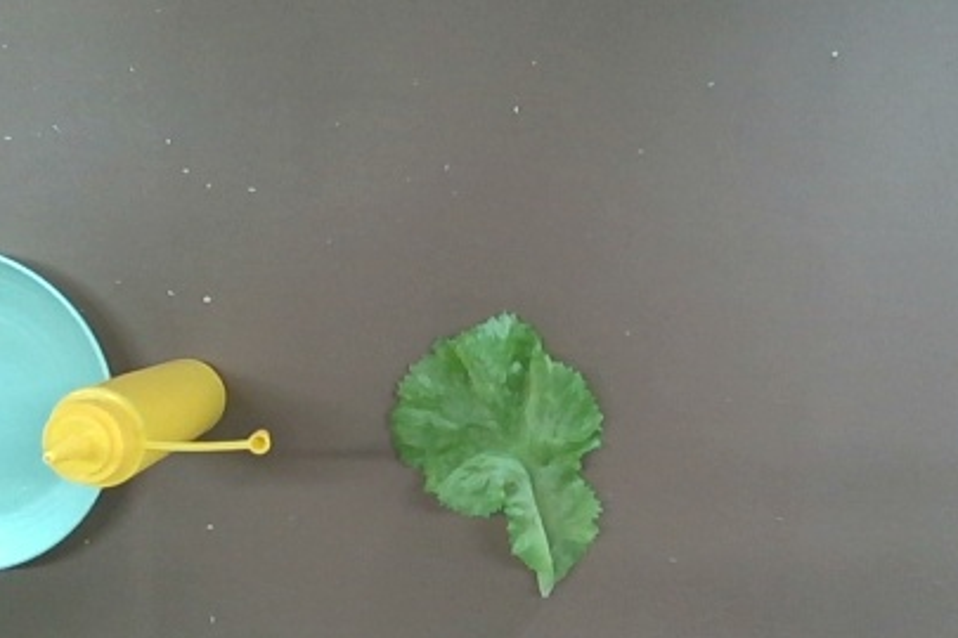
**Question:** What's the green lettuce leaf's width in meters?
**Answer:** approximately 0.144m

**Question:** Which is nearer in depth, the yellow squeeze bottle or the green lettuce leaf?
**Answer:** the yellow squeeze bottle

